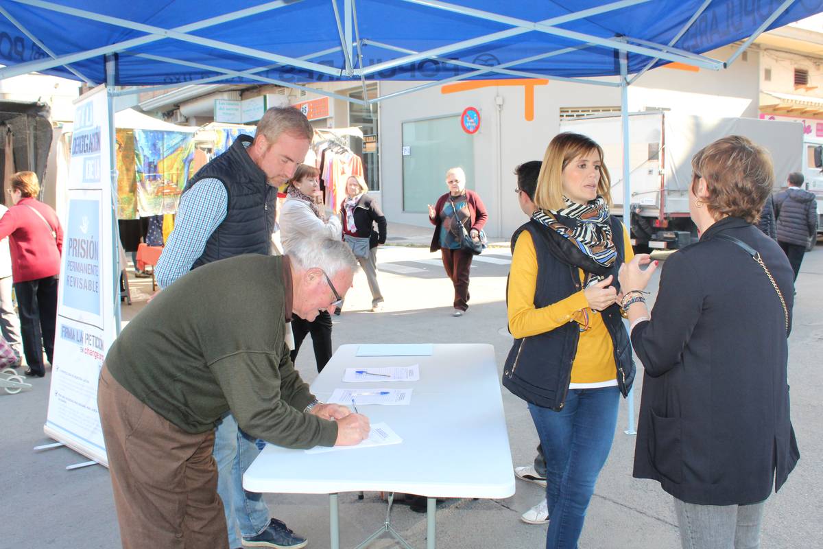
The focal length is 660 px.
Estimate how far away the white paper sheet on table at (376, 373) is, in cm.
291.0
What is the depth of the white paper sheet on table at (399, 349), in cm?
331.8
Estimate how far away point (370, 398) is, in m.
2.613
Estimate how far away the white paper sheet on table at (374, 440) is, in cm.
217.4
